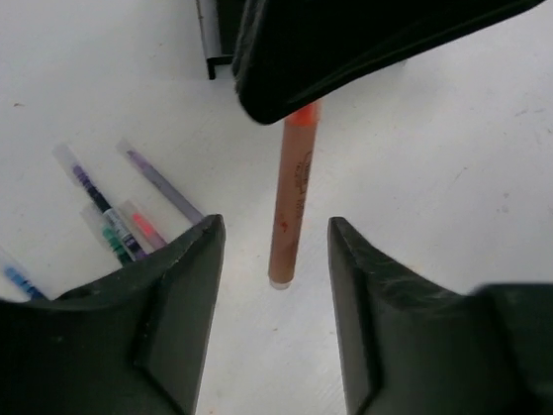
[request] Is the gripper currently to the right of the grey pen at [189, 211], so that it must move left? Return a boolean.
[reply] True
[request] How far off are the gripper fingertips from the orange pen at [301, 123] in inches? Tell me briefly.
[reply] Around 2 in, I'd say.
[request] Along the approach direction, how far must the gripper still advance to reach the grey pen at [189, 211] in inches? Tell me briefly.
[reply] 5 in.
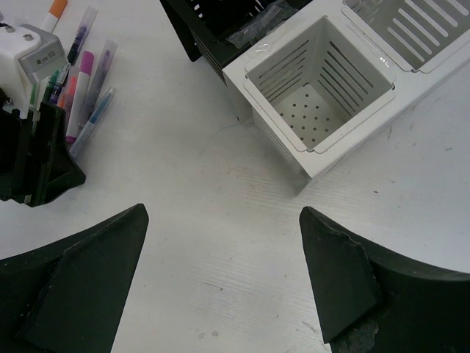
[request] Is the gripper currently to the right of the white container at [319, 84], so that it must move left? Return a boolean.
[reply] False
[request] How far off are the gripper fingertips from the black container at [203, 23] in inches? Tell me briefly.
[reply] Around 6 in, I'd say.
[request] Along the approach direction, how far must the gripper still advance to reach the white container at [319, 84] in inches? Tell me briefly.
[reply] 7 in.
